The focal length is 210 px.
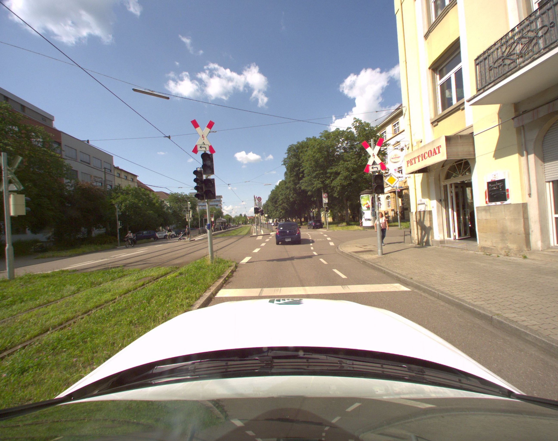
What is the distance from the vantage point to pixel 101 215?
2661cm

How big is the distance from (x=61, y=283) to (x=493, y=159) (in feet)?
44.5

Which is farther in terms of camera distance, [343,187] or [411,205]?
[343,187]

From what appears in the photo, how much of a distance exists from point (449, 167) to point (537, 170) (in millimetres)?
3027

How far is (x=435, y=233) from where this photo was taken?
878 cm

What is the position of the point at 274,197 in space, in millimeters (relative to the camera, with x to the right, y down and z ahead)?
(-2077, -5396, 52784)

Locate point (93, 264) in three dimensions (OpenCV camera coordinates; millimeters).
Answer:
(-9318, 2193, 10265)

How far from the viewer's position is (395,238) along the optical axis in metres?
13.2

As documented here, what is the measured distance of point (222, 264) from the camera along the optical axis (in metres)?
7.18

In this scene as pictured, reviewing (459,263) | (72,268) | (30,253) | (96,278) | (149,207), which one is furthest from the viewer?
(149,207)

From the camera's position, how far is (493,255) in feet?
20.0

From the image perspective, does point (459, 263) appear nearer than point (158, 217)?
Yes

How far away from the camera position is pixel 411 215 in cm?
997

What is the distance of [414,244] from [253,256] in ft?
24.7

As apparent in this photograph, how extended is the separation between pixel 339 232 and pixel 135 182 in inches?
2604

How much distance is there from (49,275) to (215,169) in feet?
24.1

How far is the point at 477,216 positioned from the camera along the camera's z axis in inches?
265

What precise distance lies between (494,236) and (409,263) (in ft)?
8.59

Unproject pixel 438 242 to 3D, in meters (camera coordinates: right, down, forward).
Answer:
(6.31, 0.91, 8.46)

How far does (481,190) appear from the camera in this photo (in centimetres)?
663

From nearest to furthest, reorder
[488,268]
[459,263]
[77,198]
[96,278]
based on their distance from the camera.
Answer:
[488,268], [459,263], [96,278], [77,198]

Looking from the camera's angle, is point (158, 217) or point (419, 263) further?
point (158, 217)

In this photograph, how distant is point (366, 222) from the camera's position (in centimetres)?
2326
